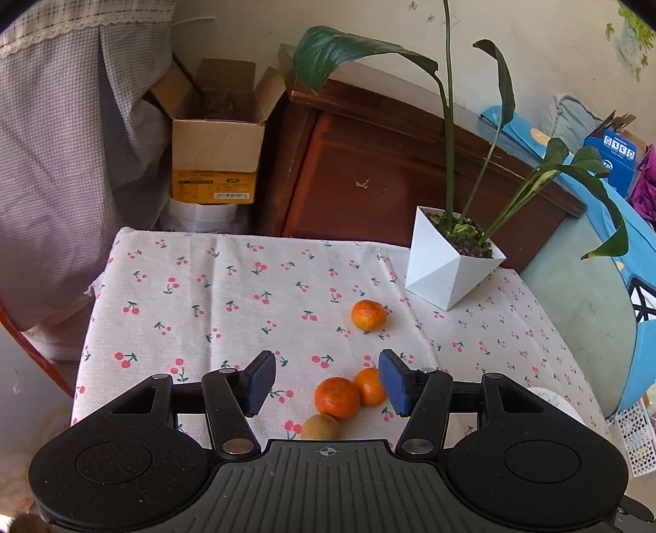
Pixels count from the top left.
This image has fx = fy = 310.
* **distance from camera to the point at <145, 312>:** 20.9 cm.
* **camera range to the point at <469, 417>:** 24.0 cm.
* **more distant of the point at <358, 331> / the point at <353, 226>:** The point at <353, 226>.
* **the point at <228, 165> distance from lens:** 37.5 cm.
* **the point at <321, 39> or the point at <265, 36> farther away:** The point at <265, 36>.
